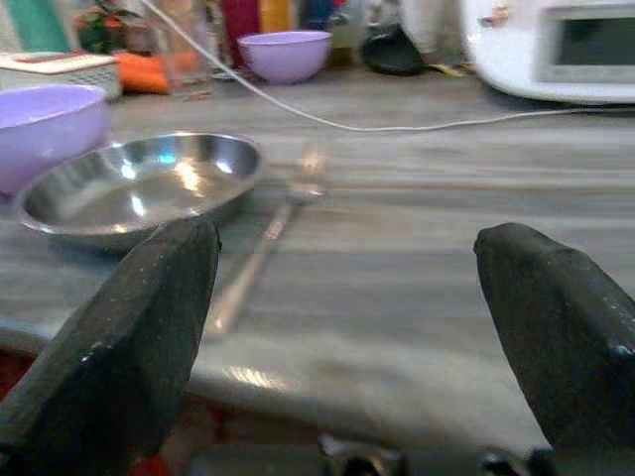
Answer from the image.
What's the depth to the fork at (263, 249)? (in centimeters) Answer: Depth: 22.5 cm.
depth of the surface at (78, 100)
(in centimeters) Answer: About 34.8 cm from the camera.
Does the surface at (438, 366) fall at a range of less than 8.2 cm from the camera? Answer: no
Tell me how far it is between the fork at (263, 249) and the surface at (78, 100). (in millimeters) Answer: About 249 mm, straight-line.
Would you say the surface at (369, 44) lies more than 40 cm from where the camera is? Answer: yes
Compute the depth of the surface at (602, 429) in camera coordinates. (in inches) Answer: It's about 2.4 in away.
